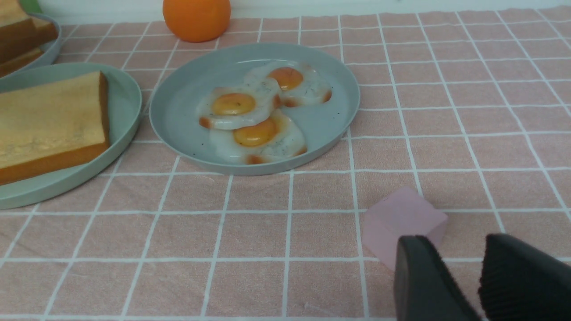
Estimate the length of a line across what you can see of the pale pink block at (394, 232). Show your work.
Physical size ≈ 4.8 cm
Opposite edges: (368, 249), (433, 207)
Size in the image = √((433 - 368)² + (249 - 207)²) = 77 px
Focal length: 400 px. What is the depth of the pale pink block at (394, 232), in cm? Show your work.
Distance = focal length × physical size / size in the image = 400 × 4.8 / 77 = 24.9 cm
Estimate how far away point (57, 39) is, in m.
0.45
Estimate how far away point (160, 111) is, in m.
0.36
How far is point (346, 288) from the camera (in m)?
0.24
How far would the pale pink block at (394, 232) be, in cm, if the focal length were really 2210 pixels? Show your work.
Distance = focal length × physical size / size in the image = 2210 × 4.8 / 77 = 137.8 cm
